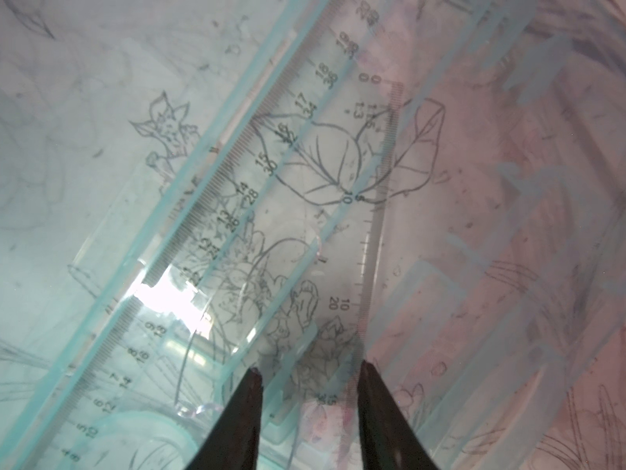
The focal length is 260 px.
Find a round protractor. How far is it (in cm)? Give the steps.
Position in the image: (140, 439)
Edges: (80, 440), (193, 440)
Span in pixels = 193 − 80 = 113 px
Actual span ≈ 4.1 cm
Distance = focal length × actual span / span in pixels = 260 × 4.1 / 113 = 9.4 cm
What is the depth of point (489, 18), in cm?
9.0
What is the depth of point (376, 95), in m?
0.090
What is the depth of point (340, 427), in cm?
10.6
